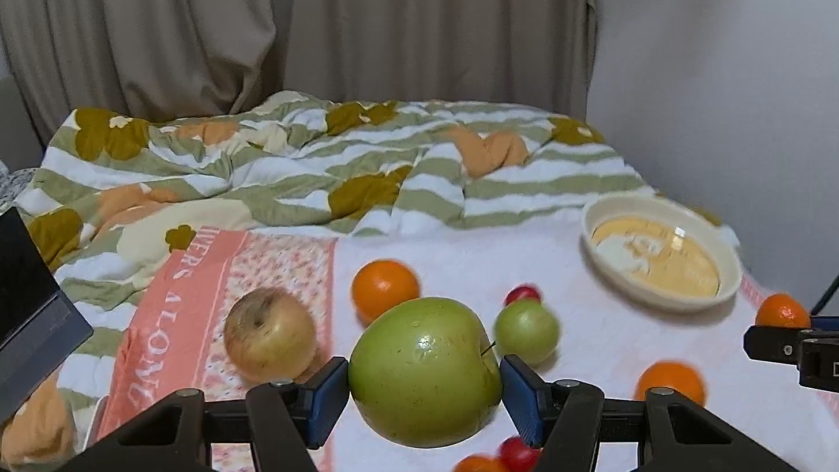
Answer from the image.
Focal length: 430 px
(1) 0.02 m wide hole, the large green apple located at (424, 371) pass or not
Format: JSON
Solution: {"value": false}
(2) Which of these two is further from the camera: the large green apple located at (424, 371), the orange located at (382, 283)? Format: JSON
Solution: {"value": "orange"}
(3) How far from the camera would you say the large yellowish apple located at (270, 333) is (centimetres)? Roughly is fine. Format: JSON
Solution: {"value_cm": 28}
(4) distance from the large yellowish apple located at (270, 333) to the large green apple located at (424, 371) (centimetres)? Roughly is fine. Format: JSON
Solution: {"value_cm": 19}
